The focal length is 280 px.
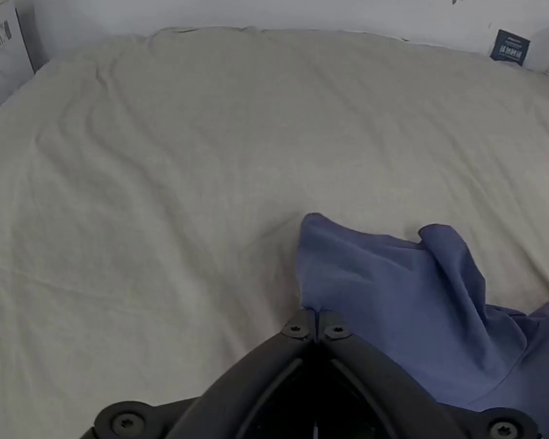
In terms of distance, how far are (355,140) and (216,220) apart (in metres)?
0.201

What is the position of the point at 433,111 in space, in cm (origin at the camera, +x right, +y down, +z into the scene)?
(26.0, -17.8, 38.0)

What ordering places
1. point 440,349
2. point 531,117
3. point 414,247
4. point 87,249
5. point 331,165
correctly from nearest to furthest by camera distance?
point 440,349 → point 414,247 → point 87,249 → point 331,165 → point 531,117

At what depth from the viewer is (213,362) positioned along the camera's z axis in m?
0.189

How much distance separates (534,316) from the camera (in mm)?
173

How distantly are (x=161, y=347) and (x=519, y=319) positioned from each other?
30.5 centimetres

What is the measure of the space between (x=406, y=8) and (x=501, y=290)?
0.875m

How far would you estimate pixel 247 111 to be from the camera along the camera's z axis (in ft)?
1.231

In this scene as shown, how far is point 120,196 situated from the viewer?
28.3 cm

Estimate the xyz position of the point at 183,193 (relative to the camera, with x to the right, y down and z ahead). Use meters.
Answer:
(-0.097, -0.025, 0.282)

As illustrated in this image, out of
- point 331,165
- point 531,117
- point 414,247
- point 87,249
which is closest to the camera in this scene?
point 414,247

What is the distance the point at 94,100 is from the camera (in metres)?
0.429

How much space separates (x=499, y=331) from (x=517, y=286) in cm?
6.6

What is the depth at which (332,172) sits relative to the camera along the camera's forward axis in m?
0.296

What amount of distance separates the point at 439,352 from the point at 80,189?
0.402 meters

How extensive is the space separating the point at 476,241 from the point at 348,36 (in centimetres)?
67.7

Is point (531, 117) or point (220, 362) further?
point (531, 117)

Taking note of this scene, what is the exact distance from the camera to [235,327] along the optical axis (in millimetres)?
204

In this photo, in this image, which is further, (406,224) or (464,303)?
(406,224)

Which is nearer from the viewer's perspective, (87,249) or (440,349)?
(440,349)

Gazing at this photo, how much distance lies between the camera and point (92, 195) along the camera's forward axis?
0.936ft

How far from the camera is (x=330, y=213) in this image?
0.862ft

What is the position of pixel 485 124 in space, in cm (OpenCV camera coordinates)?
(35.9, -15.8, 35.9)
